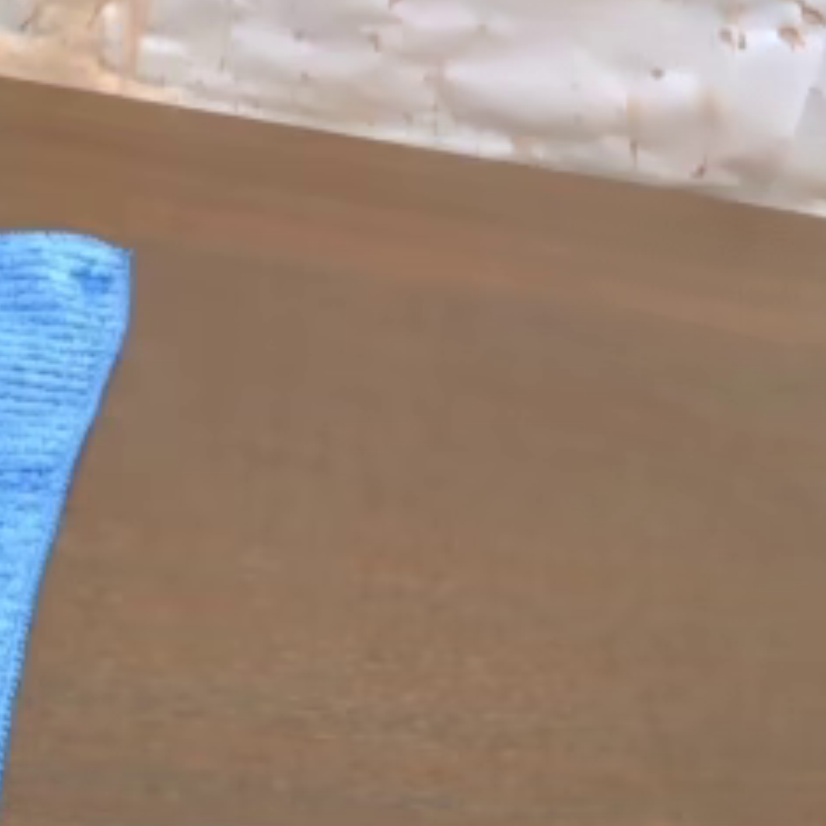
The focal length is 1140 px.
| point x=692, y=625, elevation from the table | 0.0 cm. |
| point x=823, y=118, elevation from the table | 5.4 cm. |
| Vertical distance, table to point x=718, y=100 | 5.4 cm. |
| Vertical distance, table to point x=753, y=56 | 8.0 cm. |
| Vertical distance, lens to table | 24.8 cm. |
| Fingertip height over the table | 16.9 cm. |
